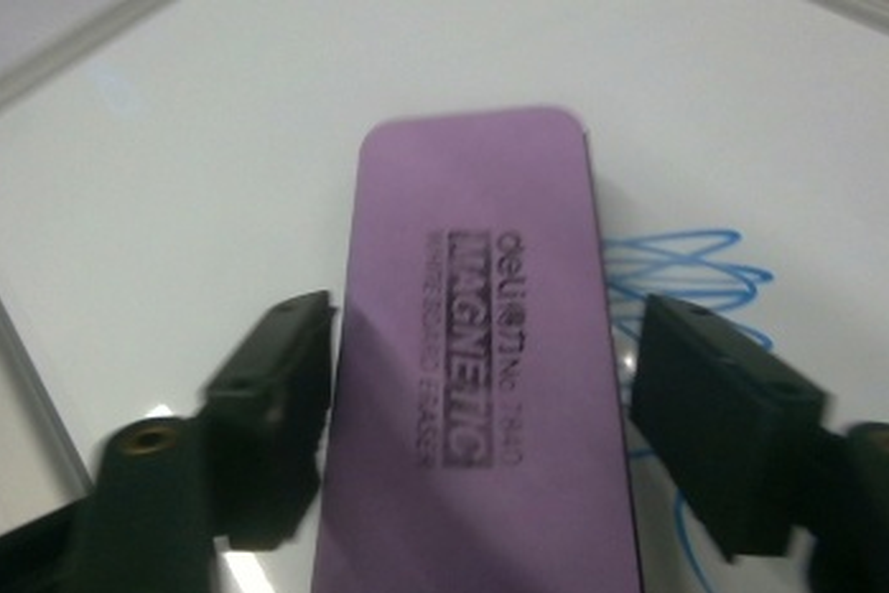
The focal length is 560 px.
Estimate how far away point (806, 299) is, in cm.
12.4
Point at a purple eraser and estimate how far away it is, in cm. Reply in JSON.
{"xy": [477, 510], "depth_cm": 8.2}
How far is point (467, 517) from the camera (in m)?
0.081
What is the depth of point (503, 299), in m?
0.095
